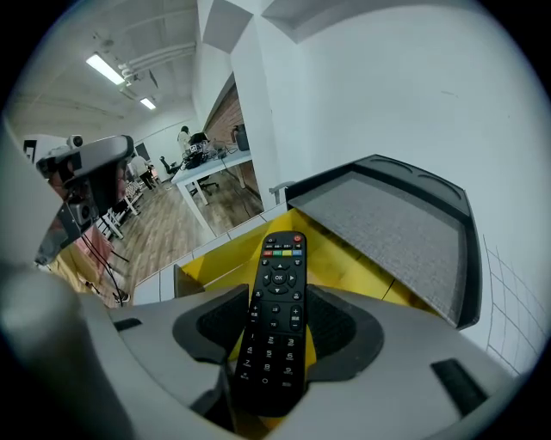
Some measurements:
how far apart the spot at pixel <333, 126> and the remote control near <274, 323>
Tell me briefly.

65.0 cm

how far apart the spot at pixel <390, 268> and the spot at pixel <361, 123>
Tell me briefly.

52.9 cm

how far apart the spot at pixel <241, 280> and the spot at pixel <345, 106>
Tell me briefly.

62.7 cm

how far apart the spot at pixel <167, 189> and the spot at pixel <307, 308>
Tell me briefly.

520.4 cm

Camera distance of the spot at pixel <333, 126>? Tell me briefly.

45.8 cm, roughly.

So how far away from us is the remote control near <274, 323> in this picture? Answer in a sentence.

That's 8.2 cm.

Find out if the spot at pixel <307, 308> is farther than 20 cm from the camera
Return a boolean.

False

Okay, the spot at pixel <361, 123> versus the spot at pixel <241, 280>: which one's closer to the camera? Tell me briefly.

Looks like the spot at pixel <241, 280>.

